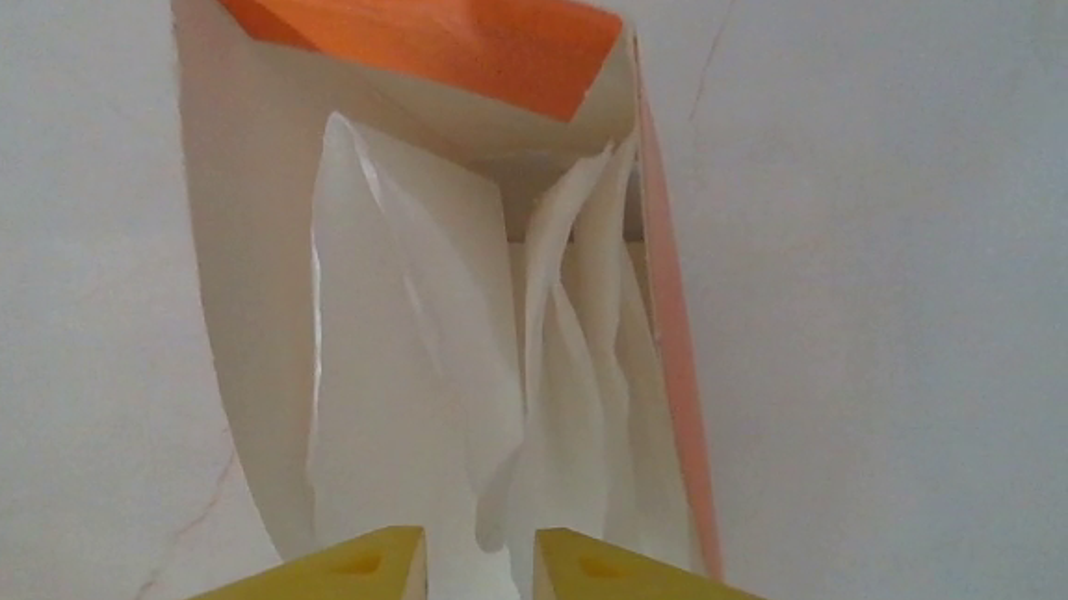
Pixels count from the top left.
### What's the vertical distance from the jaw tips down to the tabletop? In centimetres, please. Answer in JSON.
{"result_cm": 11.1}

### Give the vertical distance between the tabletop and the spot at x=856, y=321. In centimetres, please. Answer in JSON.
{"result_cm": 0.0}

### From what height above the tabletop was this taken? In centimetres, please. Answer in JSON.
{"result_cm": 20.5}

